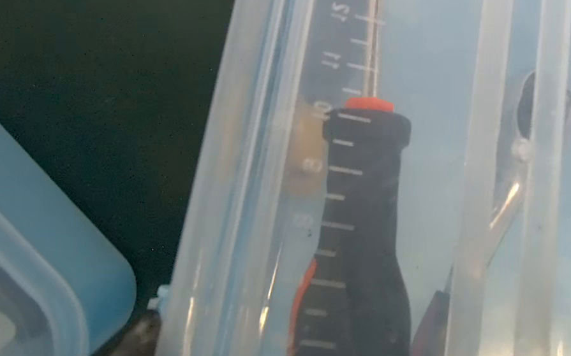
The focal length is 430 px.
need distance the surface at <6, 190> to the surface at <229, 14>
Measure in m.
About 0.107 m
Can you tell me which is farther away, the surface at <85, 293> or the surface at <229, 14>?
The surface at <229, 14>
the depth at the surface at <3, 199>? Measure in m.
About 0.156 m
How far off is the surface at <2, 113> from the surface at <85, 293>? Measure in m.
About 0.103 m
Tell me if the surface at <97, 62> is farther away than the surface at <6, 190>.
Yep
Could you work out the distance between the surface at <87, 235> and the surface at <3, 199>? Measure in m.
About 0.044 m
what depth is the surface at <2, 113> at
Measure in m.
About 0.214 m
